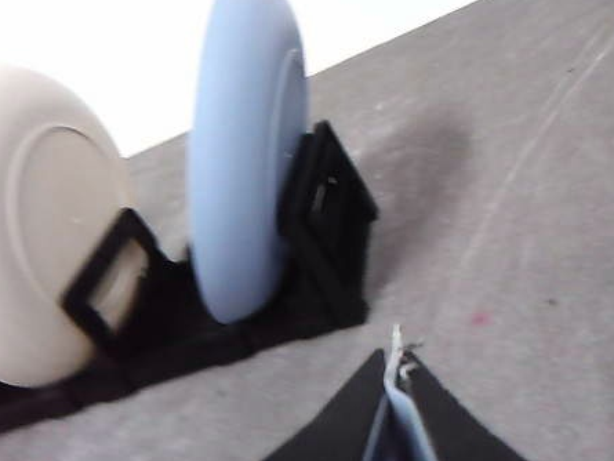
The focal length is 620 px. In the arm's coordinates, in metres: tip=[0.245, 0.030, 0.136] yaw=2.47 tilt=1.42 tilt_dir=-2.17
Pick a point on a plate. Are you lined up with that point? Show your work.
Plate: at (250, 116)
Going straight down, the gripper lands: below the picture
Gap right in the picture ≈ -0.065 m
Gap up in the picture ≈ 0.178 m
Picture right, in the arm's axes = (cos(yaw), sin(yaw)) = (cos(2.47), sin(2.47)) = (-0.783, 0.622)
Picture up, in the arm's axes = (-sin(yaw), cos(yaw)) = (-0.622, -0.783)
Move = gap right · picture right + gap up · picture up = -0.065 · (-0.783, 0.622) + 0.178 · (-0.622, -0.783) = (-0.060, -0.180) m
Goal = tip + move = (0.245, 0.030) + (-0.060, -0.180) = (0.185, -0.150) m
Distance to move = √((-0.060)² + (-0.180)²) = 0.190 m
Lined up (within 0.02 m)? 0.190 ≥ 0.02, so no
